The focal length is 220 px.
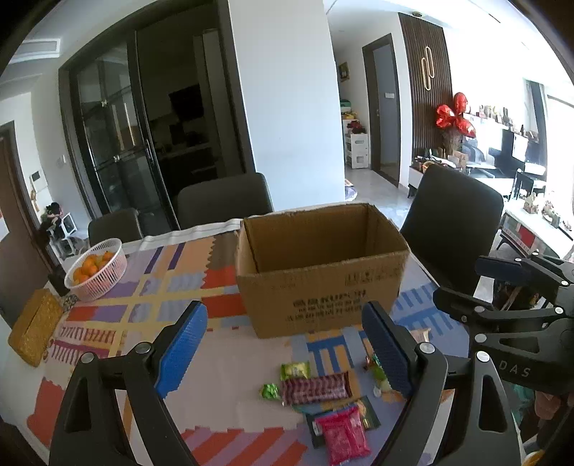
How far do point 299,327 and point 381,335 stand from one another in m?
0.255

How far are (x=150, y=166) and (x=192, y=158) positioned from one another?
1.635 m

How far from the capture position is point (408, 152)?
2.129m

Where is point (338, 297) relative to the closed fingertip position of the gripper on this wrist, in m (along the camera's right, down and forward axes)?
(0.073, 0.038, 0.156)

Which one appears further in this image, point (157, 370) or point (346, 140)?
point (346, 140)

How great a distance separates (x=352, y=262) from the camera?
0.252m

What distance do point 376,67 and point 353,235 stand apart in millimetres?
3545

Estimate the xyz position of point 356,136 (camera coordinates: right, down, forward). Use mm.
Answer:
(1149, -1708, 3094)

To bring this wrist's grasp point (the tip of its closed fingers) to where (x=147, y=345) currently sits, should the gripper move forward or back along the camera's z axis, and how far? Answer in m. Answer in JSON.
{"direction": "back", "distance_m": 0.061}

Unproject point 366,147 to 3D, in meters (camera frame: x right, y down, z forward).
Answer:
(1.343, -1.563, 3.178)

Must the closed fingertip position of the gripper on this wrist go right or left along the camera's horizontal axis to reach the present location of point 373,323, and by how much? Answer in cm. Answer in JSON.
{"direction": "right", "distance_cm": 4.4}

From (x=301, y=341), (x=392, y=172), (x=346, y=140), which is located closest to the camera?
(x=301, y=341)

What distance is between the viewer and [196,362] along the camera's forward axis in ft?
1.015

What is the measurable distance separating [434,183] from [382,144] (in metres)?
2.974

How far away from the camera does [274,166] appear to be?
1.369 m

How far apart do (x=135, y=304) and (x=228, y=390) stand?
334 millimetres

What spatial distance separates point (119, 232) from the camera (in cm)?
74.3

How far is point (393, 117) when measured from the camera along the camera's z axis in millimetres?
2720

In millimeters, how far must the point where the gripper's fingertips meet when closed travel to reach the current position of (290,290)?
144

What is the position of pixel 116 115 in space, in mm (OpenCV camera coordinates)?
(-1277, -973, 1089)

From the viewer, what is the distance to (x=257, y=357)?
314mm

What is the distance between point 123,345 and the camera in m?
0.333

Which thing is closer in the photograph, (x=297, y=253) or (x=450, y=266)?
(x=297, y=253)

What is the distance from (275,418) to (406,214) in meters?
2.270

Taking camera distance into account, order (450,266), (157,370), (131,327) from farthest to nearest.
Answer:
(450,266)
(131,327)
(157,370)

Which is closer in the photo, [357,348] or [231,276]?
[357,348]

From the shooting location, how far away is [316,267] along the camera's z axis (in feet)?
0.830
